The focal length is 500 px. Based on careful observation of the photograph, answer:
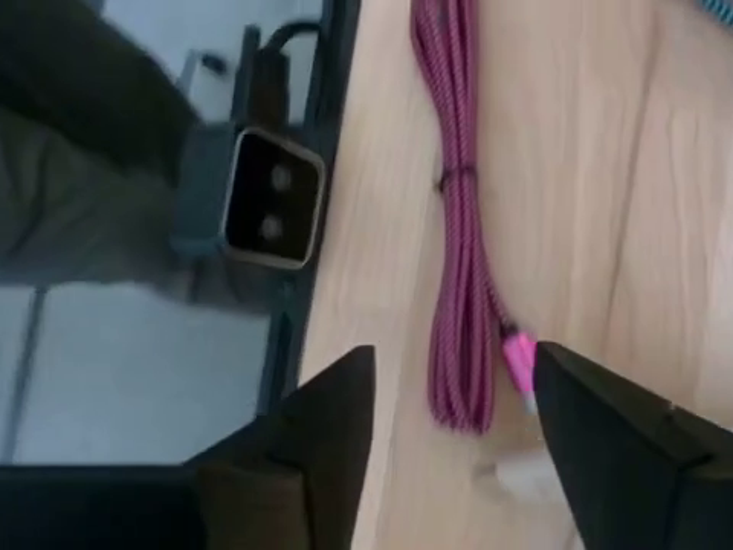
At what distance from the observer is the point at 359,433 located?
86 millimetres

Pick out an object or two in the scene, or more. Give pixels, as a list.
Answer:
- pink braided cable [460, 214]

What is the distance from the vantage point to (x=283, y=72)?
0.191m

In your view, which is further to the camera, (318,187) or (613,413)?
(318,187)

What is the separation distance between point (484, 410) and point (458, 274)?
4.3cm

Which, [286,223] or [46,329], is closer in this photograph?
[286,223]

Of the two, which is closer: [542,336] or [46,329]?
[542,336]

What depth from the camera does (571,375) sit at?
3.29 inches

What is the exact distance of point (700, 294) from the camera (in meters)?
0.131

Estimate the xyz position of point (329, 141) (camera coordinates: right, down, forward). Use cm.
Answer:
(-1.4, -5.3, 19.6)

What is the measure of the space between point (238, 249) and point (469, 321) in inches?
3.06

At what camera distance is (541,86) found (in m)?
0.158

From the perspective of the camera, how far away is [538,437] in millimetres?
149

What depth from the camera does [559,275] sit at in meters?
0.150

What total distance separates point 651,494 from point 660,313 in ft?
0.294

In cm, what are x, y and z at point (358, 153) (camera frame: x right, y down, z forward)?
(-0.3, -4.7, 19.1)

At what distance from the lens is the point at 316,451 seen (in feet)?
0.207

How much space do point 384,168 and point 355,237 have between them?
0.091 feet
